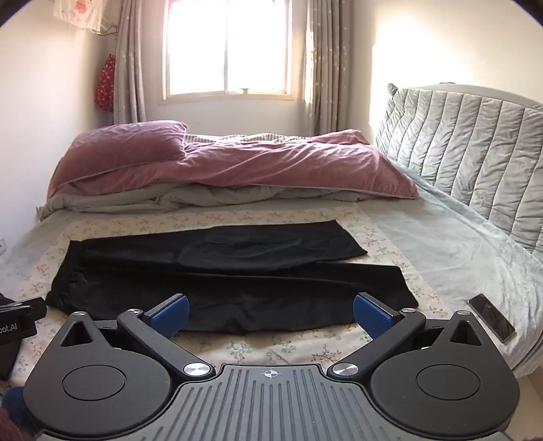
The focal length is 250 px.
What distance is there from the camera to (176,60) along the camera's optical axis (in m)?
2.064

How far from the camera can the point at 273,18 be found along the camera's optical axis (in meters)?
1.975

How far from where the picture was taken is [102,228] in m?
0.767

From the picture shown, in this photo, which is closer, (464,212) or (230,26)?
(464,212)

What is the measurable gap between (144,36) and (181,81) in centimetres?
71.7

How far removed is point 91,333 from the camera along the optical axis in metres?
0.063

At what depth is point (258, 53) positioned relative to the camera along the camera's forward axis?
2.170m

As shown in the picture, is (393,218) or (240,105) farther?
(240,105)

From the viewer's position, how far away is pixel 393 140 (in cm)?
148.4

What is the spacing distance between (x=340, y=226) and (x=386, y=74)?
5.641 feet

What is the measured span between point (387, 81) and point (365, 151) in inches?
44.86

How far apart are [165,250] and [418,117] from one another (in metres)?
1.521

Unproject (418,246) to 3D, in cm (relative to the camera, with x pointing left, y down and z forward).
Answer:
(-47.4, 3.7, 72.8)

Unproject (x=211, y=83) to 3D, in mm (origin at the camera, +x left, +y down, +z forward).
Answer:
(653, -1597, 2267)

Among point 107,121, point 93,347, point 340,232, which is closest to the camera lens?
point 93,347

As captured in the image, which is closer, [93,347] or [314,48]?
[93,347]

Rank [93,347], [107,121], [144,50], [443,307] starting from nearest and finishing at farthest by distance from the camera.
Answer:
[93,347] < [443,307] < [144,50] < [107,121]

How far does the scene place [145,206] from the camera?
2.908 ft

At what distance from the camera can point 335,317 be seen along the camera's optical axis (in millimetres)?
479

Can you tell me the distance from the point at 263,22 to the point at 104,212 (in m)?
2.506

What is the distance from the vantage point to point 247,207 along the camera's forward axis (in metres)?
0.941

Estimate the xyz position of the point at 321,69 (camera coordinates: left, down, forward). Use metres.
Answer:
(-0.481, -1.667, 2.130)

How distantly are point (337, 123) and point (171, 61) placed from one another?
1911 millimetres
